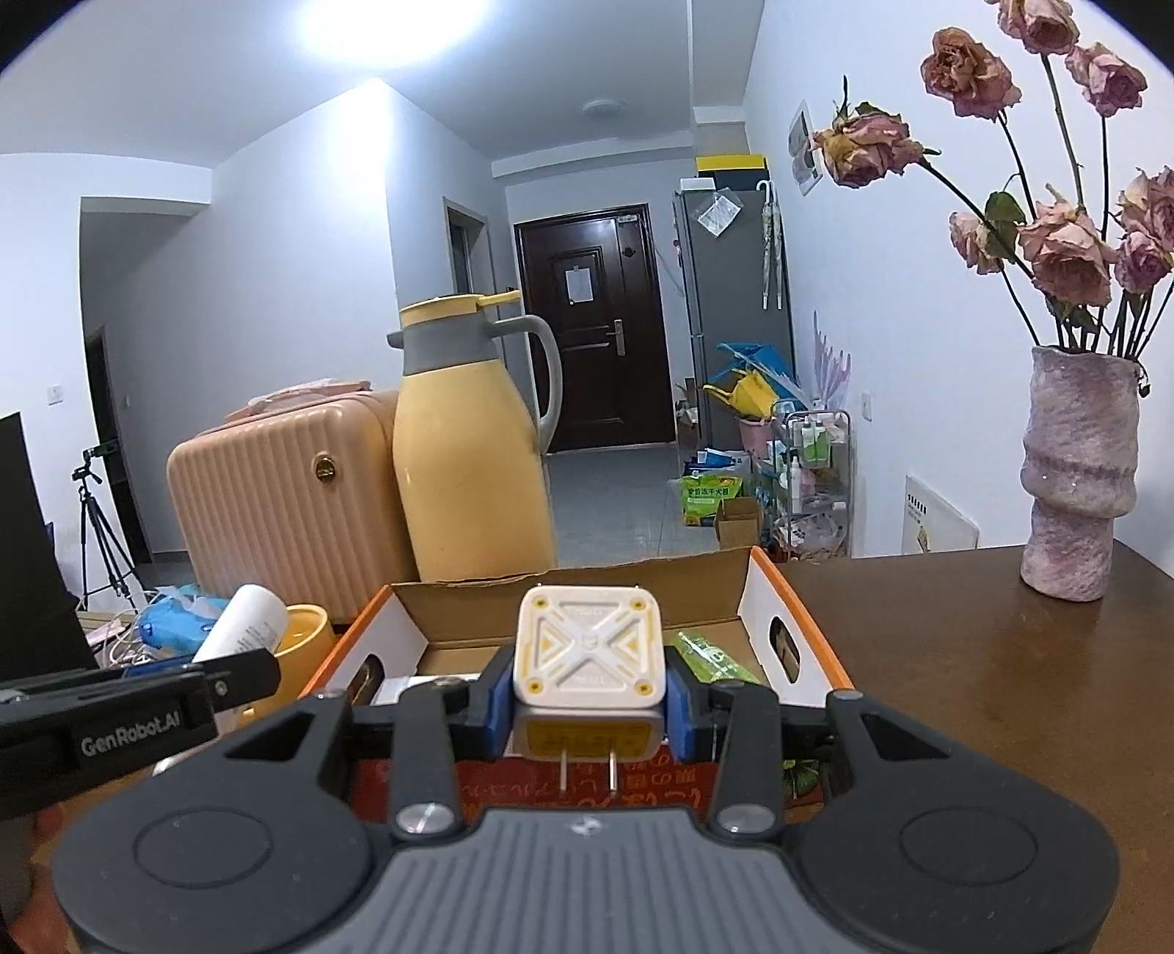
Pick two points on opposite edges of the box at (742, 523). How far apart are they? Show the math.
Actual size ≈ 19.0 cm
Opposite edges: (715, 523), (761, 523)
Size in pixels = 761 - 715 = 46 px
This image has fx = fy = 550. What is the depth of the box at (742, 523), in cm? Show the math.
Depth = focal length × actual size / size in pixels = 550 × 19.0 / 46 = 227.2 cm
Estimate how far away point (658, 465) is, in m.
4.17
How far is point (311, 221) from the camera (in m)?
2.39
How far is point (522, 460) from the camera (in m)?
0.49
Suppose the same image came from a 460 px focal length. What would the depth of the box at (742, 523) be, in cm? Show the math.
Depth = focal length × actual size / size in pixels = 460 × 19.0 / 46 = 190.0 cm
